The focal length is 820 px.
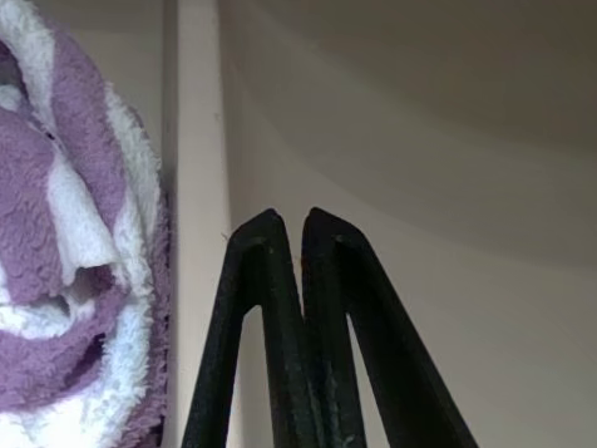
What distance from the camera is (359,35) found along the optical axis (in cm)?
40.2

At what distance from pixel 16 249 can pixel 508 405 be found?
18.8cm

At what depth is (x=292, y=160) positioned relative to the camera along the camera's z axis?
37.3 centimetres

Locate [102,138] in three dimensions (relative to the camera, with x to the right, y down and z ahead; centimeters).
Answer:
(-5.6, -2.4, 22.9)

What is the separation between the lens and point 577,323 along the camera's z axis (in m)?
0.344

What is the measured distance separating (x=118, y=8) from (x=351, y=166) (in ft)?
0.467

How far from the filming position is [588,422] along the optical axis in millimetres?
307

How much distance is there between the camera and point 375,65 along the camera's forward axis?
0.410 m

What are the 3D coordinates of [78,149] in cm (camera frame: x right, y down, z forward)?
(-6.3, -2.1, 22.9)

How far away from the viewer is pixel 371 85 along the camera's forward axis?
41.2 cm

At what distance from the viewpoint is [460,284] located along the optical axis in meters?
0.349

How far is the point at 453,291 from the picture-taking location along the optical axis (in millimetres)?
345

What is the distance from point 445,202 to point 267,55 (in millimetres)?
106

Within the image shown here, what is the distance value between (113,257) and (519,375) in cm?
17.9

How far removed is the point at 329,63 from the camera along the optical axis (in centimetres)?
40.3

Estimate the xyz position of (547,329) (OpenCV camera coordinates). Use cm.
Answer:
(10.0, 4.3, 33.9)
